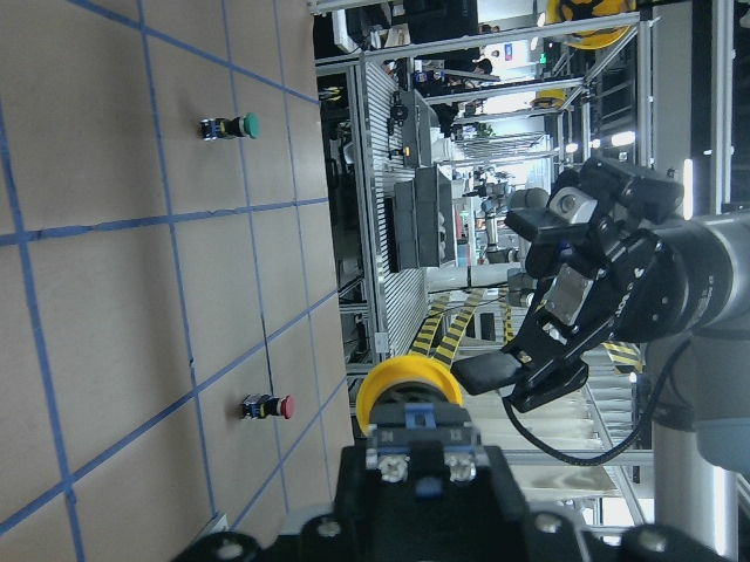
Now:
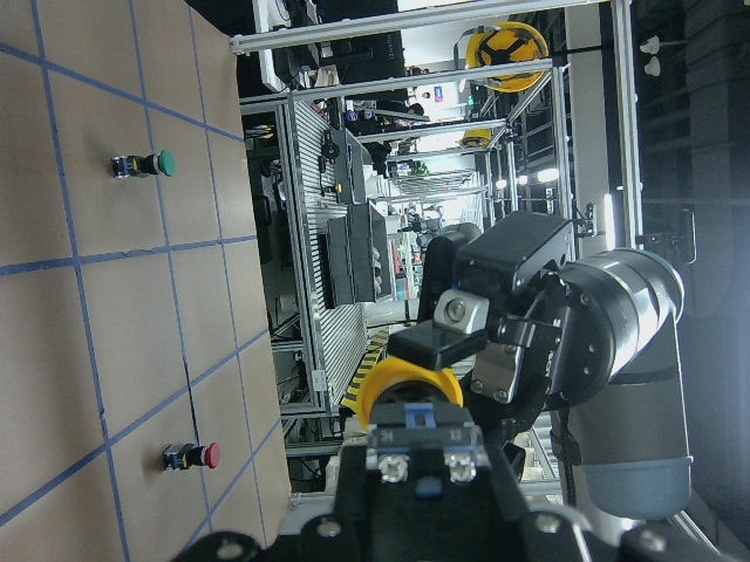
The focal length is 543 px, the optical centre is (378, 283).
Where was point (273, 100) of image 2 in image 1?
[345, 61]
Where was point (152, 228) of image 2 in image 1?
[236, 189]
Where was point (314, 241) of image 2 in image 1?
[381, 205]
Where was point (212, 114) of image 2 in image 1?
[290, 76]
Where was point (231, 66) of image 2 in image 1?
[308, 27]
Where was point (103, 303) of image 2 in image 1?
[193, 260]
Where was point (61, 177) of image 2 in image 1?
[157, 139]
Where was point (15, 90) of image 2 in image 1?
[119, 55]
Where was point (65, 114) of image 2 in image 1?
[160, 77]
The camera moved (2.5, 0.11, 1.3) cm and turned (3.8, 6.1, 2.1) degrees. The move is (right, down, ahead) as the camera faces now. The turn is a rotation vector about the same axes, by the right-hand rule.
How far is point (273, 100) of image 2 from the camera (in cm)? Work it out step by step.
Same point in image 1: (345, 61)
Lens distortion: small
Without the rotation = (345, 61) rotated by (-3.8, -6.1, -2.1) degrees = (280, 102)
Shift in x = 280 - 273 = 7 px, too small to triangulate
Estimated depth ≈ 195.8 cm
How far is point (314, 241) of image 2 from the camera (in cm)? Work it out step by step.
Same point in image 1: (381, 205)
Lens distortion: small
Without the rotation = (381, 205) rotated by (-3.8, -6.1, -2.1) degrees = (321, 242)
Shift in x = 321 - 314 = 7 px, too small to triangulate
Estimated depth ≈ 210.5 cm
